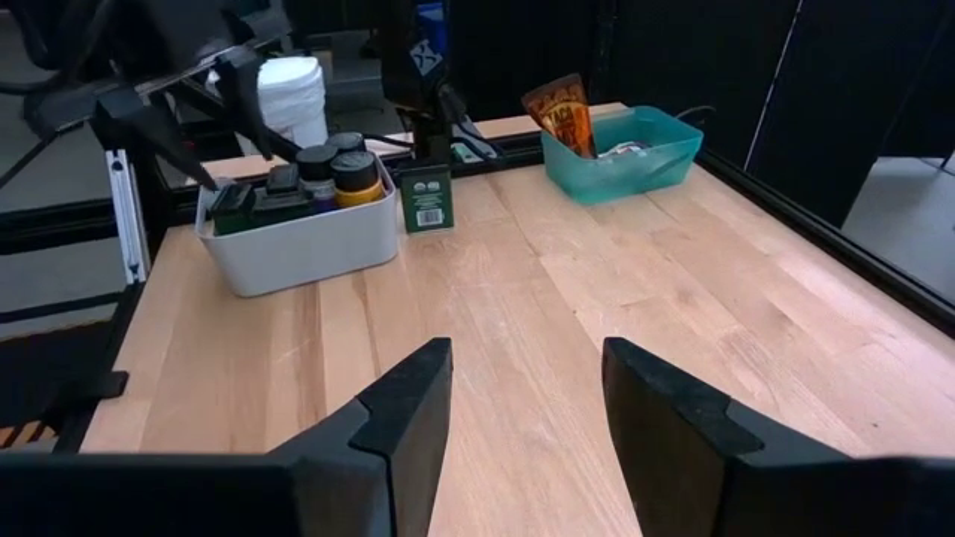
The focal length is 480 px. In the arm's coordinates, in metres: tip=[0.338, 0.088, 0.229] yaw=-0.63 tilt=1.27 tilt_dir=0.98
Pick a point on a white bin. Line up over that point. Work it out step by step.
White bin: at (300, 246)
Where the gripper would land: below the image
Offset right in the image ≈ -0.214 m
Offset up in the image ≈ 0.321 m
Image right, in the arm's axes = (cos(yaw), sin(yaw)) = (cos(-0.63), sin(-0.63)) = (0.808, -0.589)
Image up, in the arm's axes = (-sin(yaw), cos(yaw)) = (0.589, 0.808)
Move = offset right × image right + offset up × image up = -0.214 × (0.808, -0.589) + 0.321 × (0.589, 0.808) = (0.016, 0.385) m
Target = tip + move = (0.338, 0.088) + (0.016, 0.385) = (0.354, 0.473) m
Length of the move = √(0.016² + 0.385²) = 0.385 m
Lined up already (within 0.02 m)? 0.385 ≥ 0.02, so no
